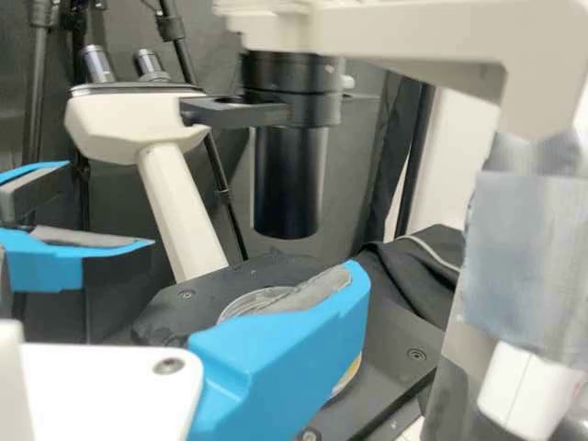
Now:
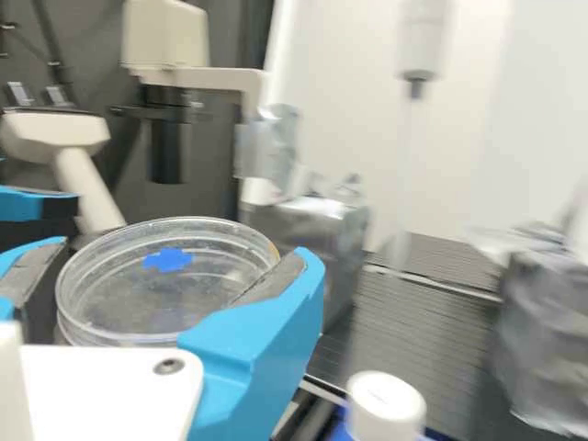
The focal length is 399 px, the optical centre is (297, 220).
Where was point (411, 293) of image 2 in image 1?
out of view
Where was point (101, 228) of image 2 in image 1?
[192, 270]
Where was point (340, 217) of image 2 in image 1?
out of view
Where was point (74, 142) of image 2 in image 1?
[162, 135]
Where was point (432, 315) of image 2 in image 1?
out of view
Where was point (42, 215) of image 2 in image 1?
[82, 283]
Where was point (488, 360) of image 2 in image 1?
out of view
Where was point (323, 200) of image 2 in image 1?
out of view
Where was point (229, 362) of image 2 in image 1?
moved
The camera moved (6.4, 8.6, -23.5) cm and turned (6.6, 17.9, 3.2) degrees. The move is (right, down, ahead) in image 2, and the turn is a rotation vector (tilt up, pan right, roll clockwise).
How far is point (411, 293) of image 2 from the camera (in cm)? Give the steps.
In image 1: out of view, so can't triangulate
Depth ≈ 48.6 cm
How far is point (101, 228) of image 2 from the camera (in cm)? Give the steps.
In image 1: (192, 270)
Lens distortion: small
Corrected for the turn = (192, 270) rotated by (-6.6, -17.9, -3.2) degrees = (42, 340)
Shift in y = 340 - 228 = 112 px
Pixels from centre = 340 - 220 = 120 px
Depth = (focal length * move down - pixels from centre * move ahead) / shift = (399 * 8.6 - 120 * (-23.5)) / 112 = (3431.4 - (-2820)) / 112 = 6251.4 / 112 = 55.8 cm
